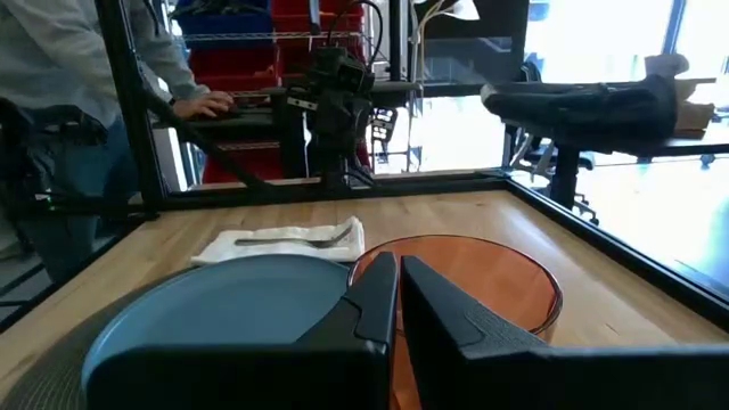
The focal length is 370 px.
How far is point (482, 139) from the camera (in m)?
3.494
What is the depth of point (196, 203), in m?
0.758
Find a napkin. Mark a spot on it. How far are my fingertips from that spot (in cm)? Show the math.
Where the fingertips would meet: pixel (401, 270), depth ≈ 10.9 cm
Napkin: pixel (223, 249), depth ≈ 55.3 cm
Forward = object depth - fingertip depth = 55.3 - 10.9 = 44.4 cm
Right of the fingertips ≈ -22.2 cm
Down from the fingertips ≈ 4.6 cm
Distance = √(forward² + right² + down²) = √(44.4² + (-22.2)² + 4.6²) = 49.9 cm
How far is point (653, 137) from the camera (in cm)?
106.6
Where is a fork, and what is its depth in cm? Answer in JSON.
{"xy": [320, 244], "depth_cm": 56.0}
